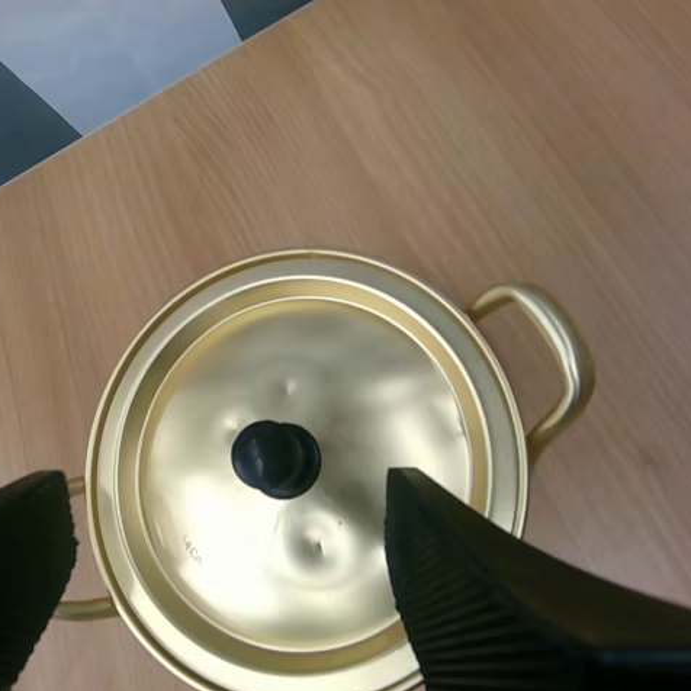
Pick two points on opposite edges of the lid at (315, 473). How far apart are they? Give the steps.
Actual span ≈ 17.3 cm
Edges: (89, 473), (524, 473)
Span in pixels = 524 − 89 = 435 px
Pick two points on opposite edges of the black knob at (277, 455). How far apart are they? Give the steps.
Actual span ≈ 2.4 cm
Edges: (260, 489), (293, 424)
Span in pixels = √((293 − 260)² + (489 − 424)²) = 73 px
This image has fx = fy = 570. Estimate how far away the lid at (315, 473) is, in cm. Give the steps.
Depth = focal length × actual span ÷ span in pixels = 570 × 17.3 ÷ 435 = 22.7 cm
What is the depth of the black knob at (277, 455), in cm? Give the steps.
Depth = focal length × actual span ÷ span in pixels = 570 × 2.4 ÷ 73 = 18.7 cm
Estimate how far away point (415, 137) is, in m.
0.317
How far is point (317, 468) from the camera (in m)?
0.203
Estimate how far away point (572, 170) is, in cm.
28.5
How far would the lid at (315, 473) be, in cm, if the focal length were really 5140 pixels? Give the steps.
Depth = focal length × actual span ÷ span in pixels = 5140 × 17.3 ÷ 435 = 204.4 cm
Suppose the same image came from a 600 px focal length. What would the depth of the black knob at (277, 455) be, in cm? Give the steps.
Depth = focal length × actual span ÷ span in pixels = 600 × 2.4 ÷ 73 = 19.7 cm
